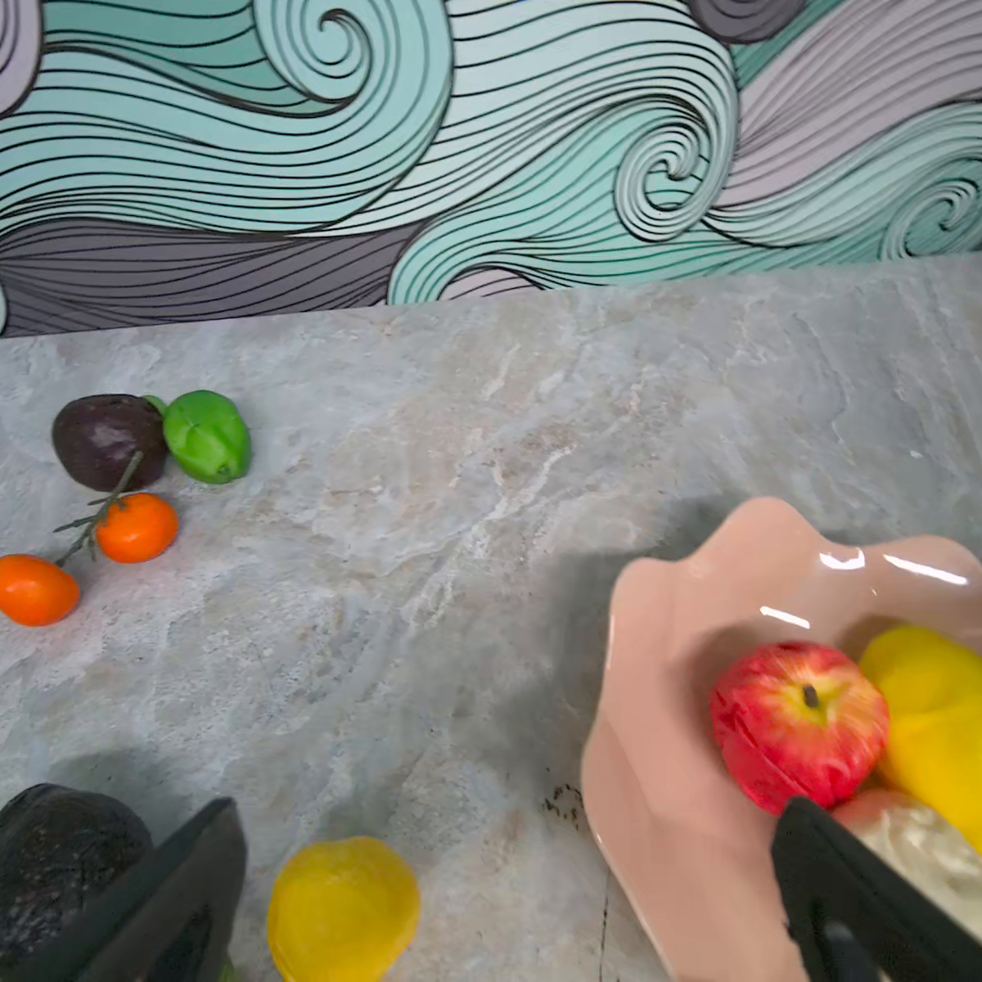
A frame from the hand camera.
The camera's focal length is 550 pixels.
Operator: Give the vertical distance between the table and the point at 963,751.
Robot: 7 centimeters
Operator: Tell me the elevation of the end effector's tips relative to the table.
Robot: 19 centimeters
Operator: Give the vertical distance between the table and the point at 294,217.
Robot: 6 centimeters
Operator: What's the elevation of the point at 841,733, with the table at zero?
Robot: 7 centimeters
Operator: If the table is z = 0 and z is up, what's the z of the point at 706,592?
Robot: 4 centimeters
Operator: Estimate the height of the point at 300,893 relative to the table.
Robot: 5 centimeters
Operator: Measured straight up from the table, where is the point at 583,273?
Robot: 0 centimeters
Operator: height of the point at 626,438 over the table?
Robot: 0 centimeters
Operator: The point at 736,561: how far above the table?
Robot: 5 centimeters
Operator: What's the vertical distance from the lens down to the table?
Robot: 29 centimeters
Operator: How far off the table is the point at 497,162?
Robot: 10 centimeters
